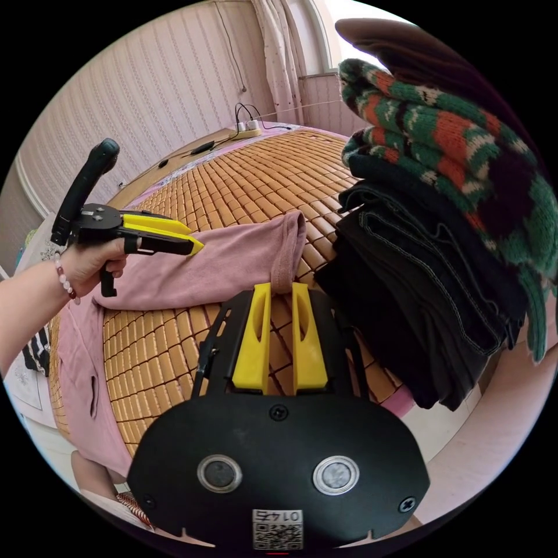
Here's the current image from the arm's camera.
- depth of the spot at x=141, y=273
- 25.1 centimetres
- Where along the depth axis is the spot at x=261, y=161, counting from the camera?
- 42.7 centimetres
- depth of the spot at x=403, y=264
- 13.2 centimetres
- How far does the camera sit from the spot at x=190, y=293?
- 21.7 centimetres
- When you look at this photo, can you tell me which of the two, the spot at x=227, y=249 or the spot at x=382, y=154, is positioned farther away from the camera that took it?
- the spot at x=227, y=249
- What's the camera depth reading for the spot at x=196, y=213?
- 33.7 centimetres
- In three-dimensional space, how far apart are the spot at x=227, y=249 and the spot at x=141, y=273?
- 19.4 centimetres
